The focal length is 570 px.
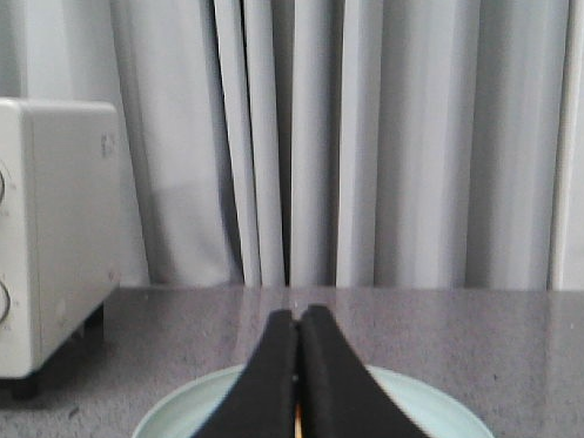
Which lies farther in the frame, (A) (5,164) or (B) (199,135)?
(B) (199,135)

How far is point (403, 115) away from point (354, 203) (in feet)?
0.417

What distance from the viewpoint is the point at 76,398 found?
42.4 centimetres

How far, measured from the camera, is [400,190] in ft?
2.387

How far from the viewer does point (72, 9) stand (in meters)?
0.643

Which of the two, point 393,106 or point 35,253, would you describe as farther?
point 393,106

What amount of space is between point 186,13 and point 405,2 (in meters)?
0.265

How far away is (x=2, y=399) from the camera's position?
41.9 cm

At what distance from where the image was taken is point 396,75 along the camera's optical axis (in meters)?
0.705

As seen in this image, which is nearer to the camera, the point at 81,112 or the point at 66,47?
the point at 81,112

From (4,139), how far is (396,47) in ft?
1.584

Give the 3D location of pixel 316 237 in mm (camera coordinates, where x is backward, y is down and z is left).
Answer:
(-724, 24, -31)

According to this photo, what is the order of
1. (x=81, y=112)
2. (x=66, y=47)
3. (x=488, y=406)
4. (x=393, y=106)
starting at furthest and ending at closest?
(x=393, y=106) → (x=66, y=47) → (x=81, y=112) → (x=488, y=406)

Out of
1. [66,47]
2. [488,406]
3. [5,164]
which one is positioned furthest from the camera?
[66,47]

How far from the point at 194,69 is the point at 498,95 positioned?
14.78 inches

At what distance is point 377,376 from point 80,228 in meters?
0.257

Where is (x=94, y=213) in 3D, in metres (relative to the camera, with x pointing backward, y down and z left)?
(-0.496, -0.005, 0.168)

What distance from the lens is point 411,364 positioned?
0.488 m

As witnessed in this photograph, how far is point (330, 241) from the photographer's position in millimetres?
737

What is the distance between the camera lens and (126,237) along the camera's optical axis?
70.6cm

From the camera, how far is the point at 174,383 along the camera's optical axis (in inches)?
17.71

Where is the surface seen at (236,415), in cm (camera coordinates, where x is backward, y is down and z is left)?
(-7.7, 2.6, 0.7)

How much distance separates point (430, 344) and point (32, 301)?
13.25 inches
